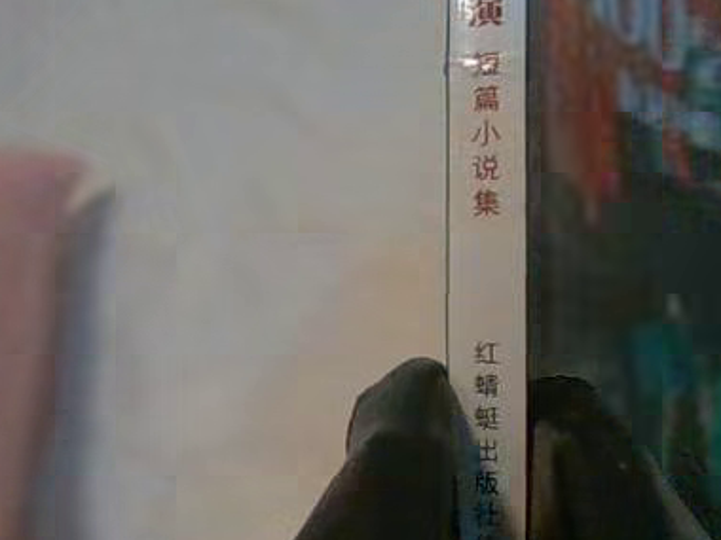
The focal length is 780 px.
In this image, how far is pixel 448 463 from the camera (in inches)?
2.93

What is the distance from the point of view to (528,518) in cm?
8.2

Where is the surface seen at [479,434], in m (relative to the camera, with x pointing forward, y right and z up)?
(0.085, 0.013, -0.019)

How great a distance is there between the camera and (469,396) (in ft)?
0.284

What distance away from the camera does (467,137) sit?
9.4cm

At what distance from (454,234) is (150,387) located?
10.84 inches

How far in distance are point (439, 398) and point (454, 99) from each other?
0.120 ft

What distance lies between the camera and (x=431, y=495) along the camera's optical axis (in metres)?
0.068

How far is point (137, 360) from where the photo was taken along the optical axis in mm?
358

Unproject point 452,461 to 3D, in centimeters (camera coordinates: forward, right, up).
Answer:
(7.6, 0.9, -1.9)

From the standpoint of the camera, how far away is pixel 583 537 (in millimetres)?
65

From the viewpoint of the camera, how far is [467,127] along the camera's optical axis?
0.308 feet

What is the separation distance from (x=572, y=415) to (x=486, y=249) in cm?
2.2

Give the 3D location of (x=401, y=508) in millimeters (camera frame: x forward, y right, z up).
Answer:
(66, 4, -21)

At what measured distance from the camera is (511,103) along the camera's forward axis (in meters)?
0.093
